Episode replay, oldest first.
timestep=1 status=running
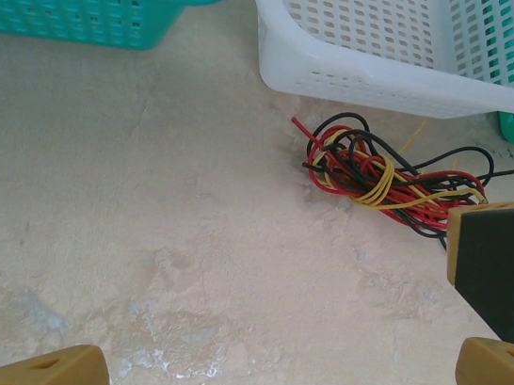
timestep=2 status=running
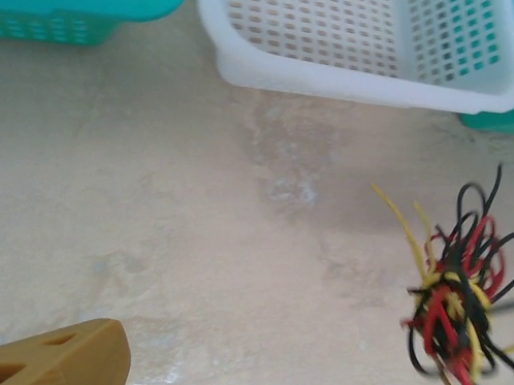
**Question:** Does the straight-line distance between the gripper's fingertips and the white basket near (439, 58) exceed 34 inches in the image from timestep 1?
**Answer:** No.

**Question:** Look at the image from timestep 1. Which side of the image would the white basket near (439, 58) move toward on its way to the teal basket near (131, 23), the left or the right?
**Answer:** Left.

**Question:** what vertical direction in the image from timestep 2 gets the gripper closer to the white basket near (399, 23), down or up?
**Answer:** Up.

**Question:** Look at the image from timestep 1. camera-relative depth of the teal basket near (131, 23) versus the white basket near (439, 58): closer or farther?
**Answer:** Closer.

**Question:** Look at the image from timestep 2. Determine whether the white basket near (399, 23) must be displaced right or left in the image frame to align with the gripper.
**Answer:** Left.

